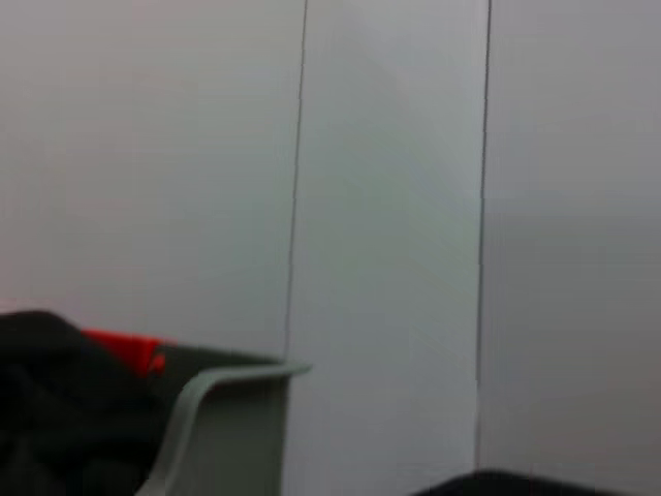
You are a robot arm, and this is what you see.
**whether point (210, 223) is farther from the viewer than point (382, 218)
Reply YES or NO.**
NO

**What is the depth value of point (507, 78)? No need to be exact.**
966 mm

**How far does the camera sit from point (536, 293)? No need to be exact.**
875 mm

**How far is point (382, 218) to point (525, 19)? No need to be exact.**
463 mm

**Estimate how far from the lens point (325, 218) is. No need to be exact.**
648 mm

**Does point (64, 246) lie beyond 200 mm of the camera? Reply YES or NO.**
YES

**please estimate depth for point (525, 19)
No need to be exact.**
971 mm

